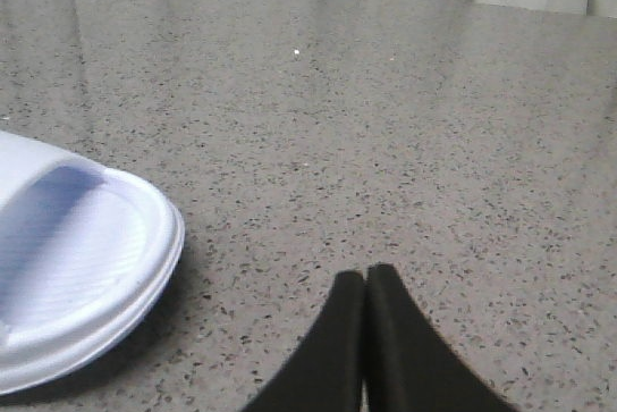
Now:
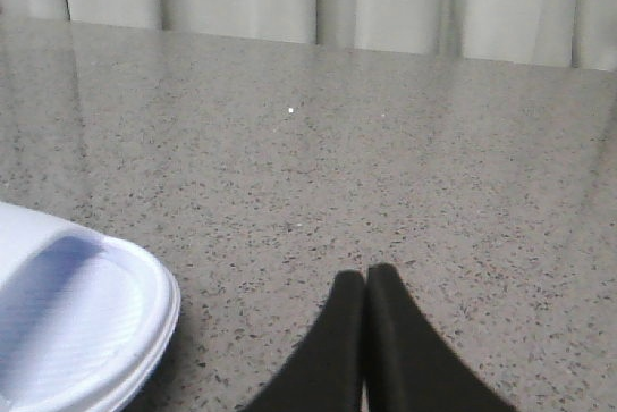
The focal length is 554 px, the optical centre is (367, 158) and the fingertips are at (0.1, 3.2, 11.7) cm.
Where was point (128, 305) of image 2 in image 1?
[130, 236]
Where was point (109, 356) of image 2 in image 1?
[110, 285]
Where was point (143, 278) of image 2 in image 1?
[146, 211]
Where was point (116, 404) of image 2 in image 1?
[118, 331]
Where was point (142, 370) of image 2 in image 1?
[144, 300]
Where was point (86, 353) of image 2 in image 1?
[87, 281]
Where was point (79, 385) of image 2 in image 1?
[80, 312]
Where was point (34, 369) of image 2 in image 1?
[34, 295]
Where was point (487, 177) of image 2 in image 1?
[498, 122]
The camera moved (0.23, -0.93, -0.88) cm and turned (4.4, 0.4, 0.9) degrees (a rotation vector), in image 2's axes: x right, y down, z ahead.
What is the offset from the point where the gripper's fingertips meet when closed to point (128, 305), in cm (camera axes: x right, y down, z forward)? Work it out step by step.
In image 1: (130, 236)
Lens distortion: small
Corrected for the turn = (130, 236) rotated by (-4.4, -0.4, -0.9) degrees = (124, 284)
Disparity in y = 284 - 305 = -21 px
Pixels from centre = 284 - 158 = 126 px
Depth = (focal length * move down - pixels from centre * move ahead) / disparity = (554 * (-0.93) - 126 * (-0.88)) / (-21) = (-515.22 - (-110.88)) / (-21) = -404.34 / (-21) = 19.3 cm
Right of the camera = (x - centre x) * depth / focal length = (128 - 367) * 19.3 / 554 = -8.3 cm
Down from the camera = (y - centre y) * depth / focal length = (305 - 158) * 19.3 / 554 = 5.1 cm
From the fingertips = (right, down, depth) - fingertips = (-8.3, 5.1, 19.3) - (0.1, 3.2, 11.7) = (-8.4, 1.9, 7.6) cm
Between the fingers? no
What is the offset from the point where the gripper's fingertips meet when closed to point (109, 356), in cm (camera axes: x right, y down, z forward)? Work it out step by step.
In image 1: (110, 285)
Lens distortion: small
Corrected for the turn = (110, 285) rotated by (-4.4, -0.4, -0.9) degrees = (102, 335)
Disparity in y = 335 - 356 = -21 px
Pixels from centre = 335 - 158 = 177 px
Depth = (focal length * move down - pixels from centre * move ahead) / disparity = (554 * (-0.93) - 177 * (-0.88)) / (-21) = (-515.22 - (-155.76)) / (-21) = -359.46 / (-21) = 17.1 cm
Right of the camera = (x - centre x) * depth / focal length = (109 - 367) * 17.1 / 554 = -8.0 cm
Down from the camera = (y - centre y) * depth / focal length = (356 - 158) * 17.1 / 554 = 6.1 cm
From the fingertips = (right, down, depth) - fingertips = (-8.0, 6.1, 17.1) - (0.1, 3.2, 11.7) = (-8.1, 2.9, 5.4) cm
Between the fingers? no
